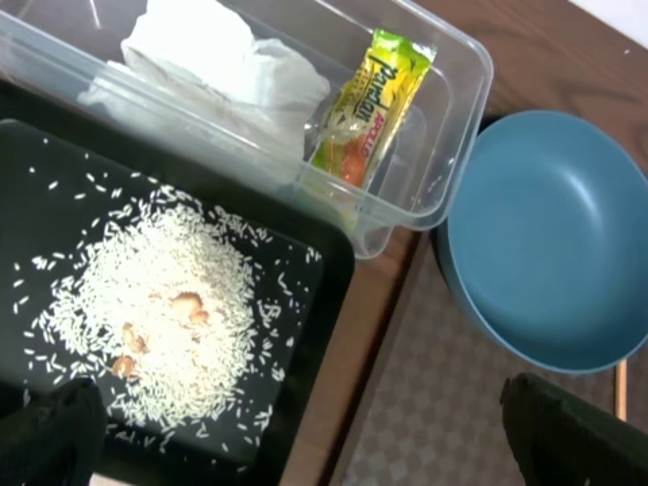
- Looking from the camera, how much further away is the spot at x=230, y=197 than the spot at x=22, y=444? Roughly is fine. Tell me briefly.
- About 241 mm further away.
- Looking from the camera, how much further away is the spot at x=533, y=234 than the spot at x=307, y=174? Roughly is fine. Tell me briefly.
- About 145 mm further away.
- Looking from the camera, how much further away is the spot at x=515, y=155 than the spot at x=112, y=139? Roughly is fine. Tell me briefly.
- About 97 mm further away.
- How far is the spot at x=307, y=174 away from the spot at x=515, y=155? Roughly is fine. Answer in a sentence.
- I'd say 224 mm.
